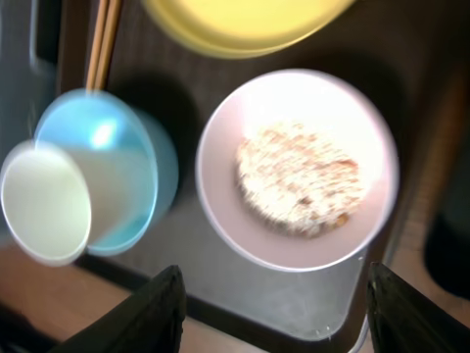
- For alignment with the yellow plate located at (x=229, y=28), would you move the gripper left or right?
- left
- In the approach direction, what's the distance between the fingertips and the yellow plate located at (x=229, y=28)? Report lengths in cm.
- ~18 cm
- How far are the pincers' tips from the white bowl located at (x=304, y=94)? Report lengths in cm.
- ~15 cm
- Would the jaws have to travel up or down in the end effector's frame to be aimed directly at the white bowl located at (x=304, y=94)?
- up
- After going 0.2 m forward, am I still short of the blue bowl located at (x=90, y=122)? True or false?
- false
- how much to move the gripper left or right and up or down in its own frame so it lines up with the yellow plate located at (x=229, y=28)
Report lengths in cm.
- left: 3 cm; up: 7 cm
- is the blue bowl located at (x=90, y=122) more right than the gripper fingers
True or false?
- false
